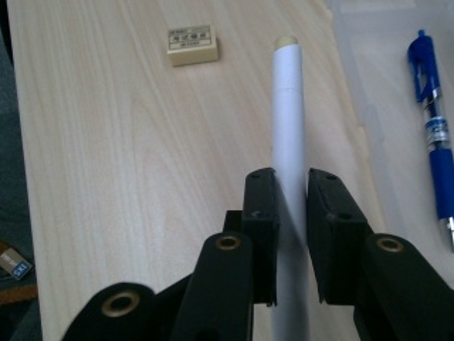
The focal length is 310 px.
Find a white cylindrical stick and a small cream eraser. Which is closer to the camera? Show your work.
White cylindrical stick: pixel (290, 311), depth ≈ 7.9 cm
Small cream eraser: pixel (192, 40), depth ≈ 20.0 cm
Comparison: 7.9 < 20.0
Closer: white cylindrical stick
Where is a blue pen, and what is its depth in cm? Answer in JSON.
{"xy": [422, 53], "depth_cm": 19.8}
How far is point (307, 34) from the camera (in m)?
0.219
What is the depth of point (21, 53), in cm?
21.4
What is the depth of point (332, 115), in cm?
19.0
